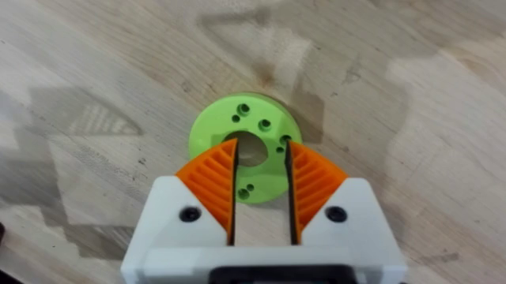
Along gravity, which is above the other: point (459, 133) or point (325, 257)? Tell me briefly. Point (325, 257) is higher.
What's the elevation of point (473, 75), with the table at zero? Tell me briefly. It's 0.0 centimeters up.
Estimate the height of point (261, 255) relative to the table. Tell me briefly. It's 15.0 centimeters up.
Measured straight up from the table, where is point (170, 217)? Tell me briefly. It's 13.2 centimeters up.
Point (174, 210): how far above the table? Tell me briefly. It's 12.9 centimeters up.
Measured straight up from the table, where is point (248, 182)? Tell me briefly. Its height is 1.7 centimeters.
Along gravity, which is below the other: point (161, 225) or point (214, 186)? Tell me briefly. Point (214, 186) is lower.
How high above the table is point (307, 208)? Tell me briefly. It's 11.5 centimeters up.
